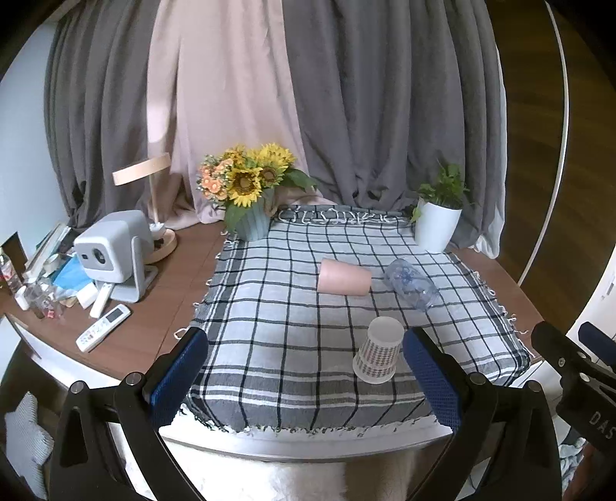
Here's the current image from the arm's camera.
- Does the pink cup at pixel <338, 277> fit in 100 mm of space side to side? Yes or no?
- yes
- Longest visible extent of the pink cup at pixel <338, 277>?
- 108 mm
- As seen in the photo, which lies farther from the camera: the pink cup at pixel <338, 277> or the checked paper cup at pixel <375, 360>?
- the pink cup
